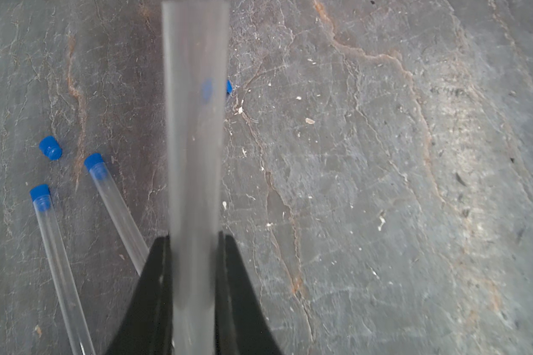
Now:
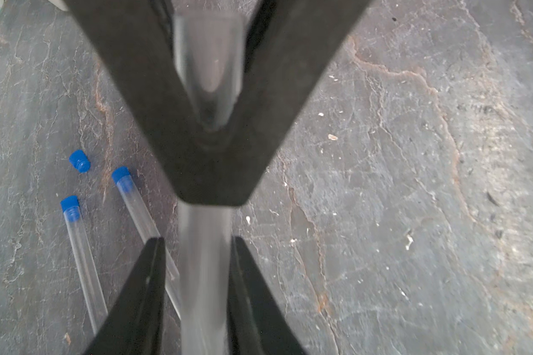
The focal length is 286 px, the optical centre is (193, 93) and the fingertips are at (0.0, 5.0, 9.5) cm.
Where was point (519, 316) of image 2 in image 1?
[482, 291]
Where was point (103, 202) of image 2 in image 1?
[75, 190]
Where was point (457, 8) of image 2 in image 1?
out of view
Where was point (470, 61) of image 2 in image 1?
[444, 45]
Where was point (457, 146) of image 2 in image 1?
[429, 128]
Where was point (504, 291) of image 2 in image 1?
[468, 267]
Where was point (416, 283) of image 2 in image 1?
[387, 263]
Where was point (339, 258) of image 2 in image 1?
[314, 241]
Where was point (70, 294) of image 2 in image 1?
[41, 286]
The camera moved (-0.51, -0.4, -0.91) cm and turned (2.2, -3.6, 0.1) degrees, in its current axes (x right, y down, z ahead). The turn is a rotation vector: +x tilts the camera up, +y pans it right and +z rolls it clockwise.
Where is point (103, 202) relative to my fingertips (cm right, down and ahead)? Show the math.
In image 1: (75, 190)
Lens distortion: small
With the camera's turn undone = (75, 190) rotated by (-2.2, 3.6, -0.1) degrees = (94, 200)
Disparity in x = 94 - 103 = -9 px, too small to triangulate
Depth by eye ≈ 28.3 cm
Right of the camera ≈ -8.9 cm
Down from the camera ≈ 10.2 cm
From the fingertips = (right, down, depth) - fingertips = (-8.9, 10.2, 28.3) - (0.0, 5.0, 9.5) = (-8.9, 5.2, 18.8) cm
Between the fingers? no
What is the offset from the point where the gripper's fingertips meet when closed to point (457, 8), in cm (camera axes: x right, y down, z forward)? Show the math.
In image 1: out of view, so can't triangulate
Depth by eye ≈ 21.9 cm
Right of the camera ≈ 20.3 cm
Down from the camera ≈ -6.1 cm
From the fingertips = (right, down, depth) - fingertips = (20.3, -6.1, 21.9) - (0.0, 5.0, 9.5) = (20.3, -11.1, 12.4) cm
Between the fingers? no
